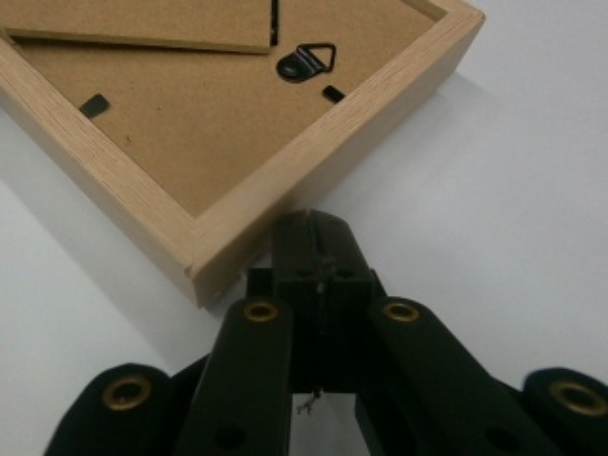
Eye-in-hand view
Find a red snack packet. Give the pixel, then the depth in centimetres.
Red snack packet not found
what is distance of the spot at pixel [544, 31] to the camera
18.4 centimeters
